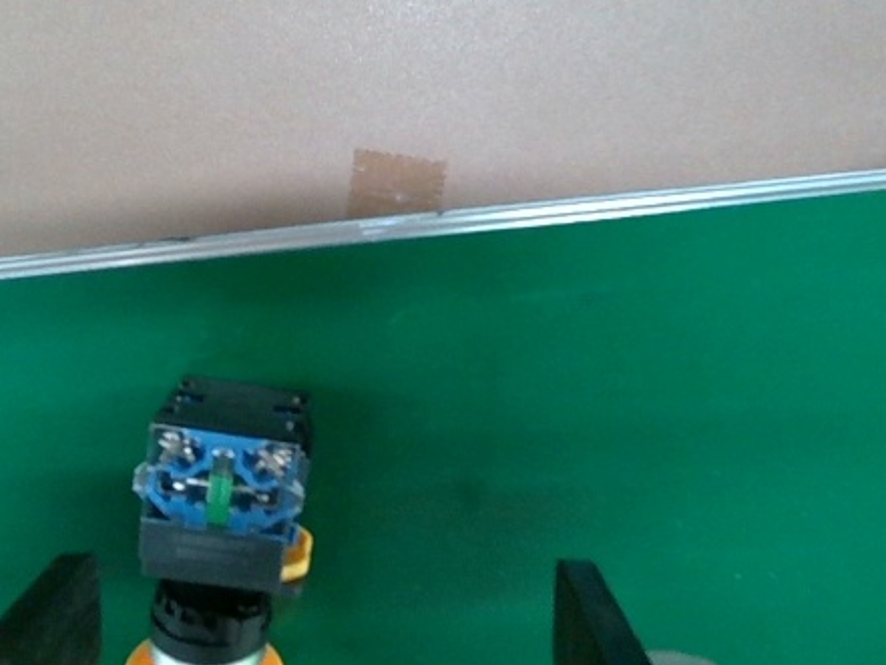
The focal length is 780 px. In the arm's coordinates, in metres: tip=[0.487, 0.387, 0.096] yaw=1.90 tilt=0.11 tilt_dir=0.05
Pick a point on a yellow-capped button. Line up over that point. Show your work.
Yellow-capped button: pixel (219, 555)
Spot straight below the gripper: (345, 501)
Error right in the image ≈ -0.022 m
Error up in the image ≈ 0.009 m (measured in the arm's xy plane; from this camera angle, the point appears below the landing spot)
Image right, in the arm's axes = (cos(yaw), sin(yaw)) = (cos(1.90), sin(1.90)) = (-0.323, 0.946)
Image up, in the arm's axes = (-sin(yaw), cos(yaw)) = (-0.946, -0.323)
Move = error right × image right + error up × image up = -0.022 × (-0.323, 0.946) + 0.009 × (-0.946, -0.323) = (-0.001, -0.024) m
Goal = tip + move = (0.487, 0.387) + (-0.001, -0.024) = (0.486, 0.363) m
Distance to move = √((-0.001)² + (-0.024)²) = 0.024 m
Lined up before moving (within 0.02 m)? 0.024 ≥ 0.02, so no
